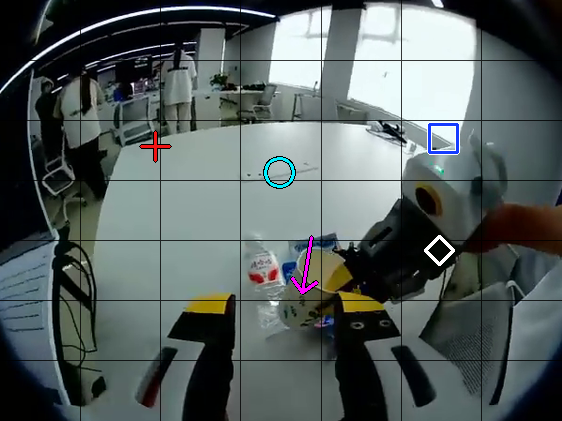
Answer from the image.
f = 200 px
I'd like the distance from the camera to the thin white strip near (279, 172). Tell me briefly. 63.5 cm.
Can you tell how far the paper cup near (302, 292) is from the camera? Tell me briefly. Depth: 17.3 cm.
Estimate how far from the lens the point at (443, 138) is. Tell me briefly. It's about 166.1 cm away.
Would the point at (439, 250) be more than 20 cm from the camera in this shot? nope
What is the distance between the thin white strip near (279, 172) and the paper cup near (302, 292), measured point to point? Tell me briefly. About 50.5 cm.
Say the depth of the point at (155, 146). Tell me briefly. 74.2 cm.
